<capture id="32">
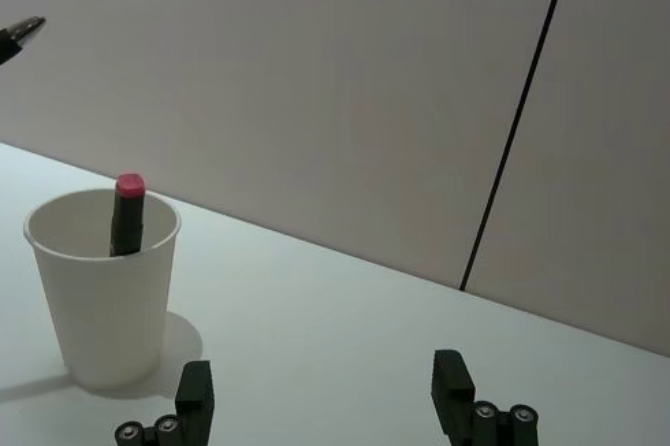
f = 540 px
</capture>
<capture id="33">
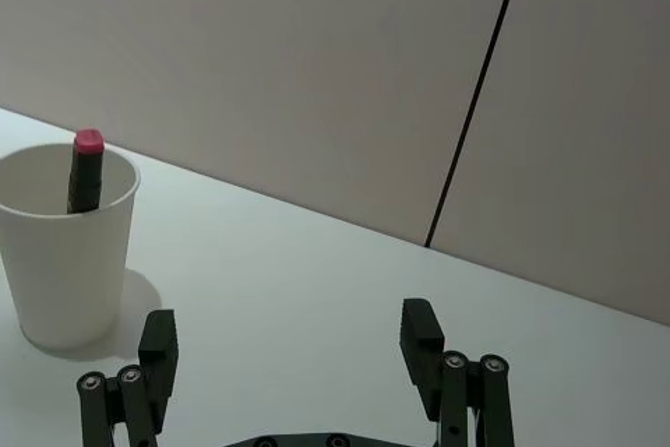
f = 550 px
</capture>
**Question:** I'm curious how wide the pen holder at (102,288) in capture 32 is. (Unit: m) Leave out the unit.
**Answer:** 0.075

